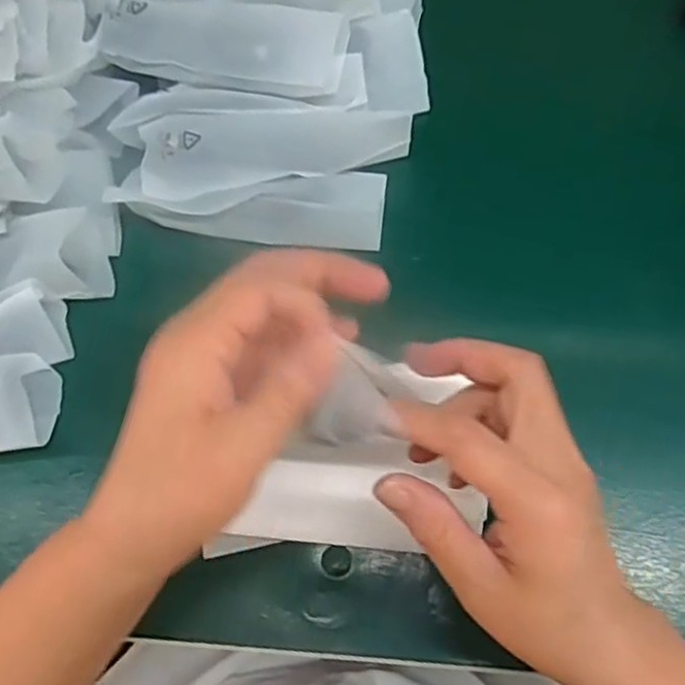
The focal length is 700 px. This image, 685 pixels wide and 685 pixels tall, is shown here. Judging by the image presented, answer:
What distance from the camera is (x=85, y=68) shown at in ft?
1.40

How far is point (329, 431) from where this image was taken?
0.963 ft

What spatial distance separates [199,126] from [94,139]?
0.07 meters

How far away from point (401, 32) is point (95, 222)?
21.2 cm

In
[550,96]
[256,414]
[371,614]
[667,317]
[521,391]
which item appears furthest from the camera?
[550,96]

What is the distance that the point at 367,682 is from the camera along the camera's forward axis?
14.61 inches

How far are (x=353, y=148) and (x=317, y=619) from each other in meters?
0.26

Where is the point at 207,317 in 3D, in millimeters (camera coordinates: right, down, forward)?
(-48, -9, 255)

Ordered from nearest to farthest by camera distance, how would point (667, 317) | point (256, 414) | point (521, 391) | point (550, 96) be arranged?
point (256, 414) < point (521, 391) < point (667, 317) < point (550, 96)

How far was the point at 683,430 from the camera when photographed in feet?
1.24

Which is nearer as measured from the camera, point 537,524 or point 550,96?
point 537,524

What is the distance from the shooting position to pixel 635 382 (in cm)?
39.2

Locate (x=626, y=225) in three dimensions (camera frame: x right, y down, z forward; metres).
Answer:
(0.176, -0.072, 0.425)

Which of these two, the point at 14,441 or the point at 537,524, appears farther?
the point at 14,441

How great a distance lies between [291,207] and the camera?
407 millimetres

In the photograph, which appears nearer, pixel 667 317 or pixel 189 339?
pixel 189 339

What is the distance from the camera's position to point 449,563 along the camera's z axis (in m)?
0.26

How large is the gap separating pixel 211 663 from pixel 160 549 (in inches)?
8.40

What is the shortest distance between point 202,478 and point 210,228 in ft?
0.66

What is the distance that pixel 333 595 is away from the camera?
36.0cm

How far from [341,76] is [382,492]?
0.874 ft

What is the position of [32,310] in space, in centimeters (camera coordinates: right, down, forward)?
(-17.1, -1.8, 39.4)

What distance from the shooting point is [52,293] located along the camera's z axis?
0.40 meters
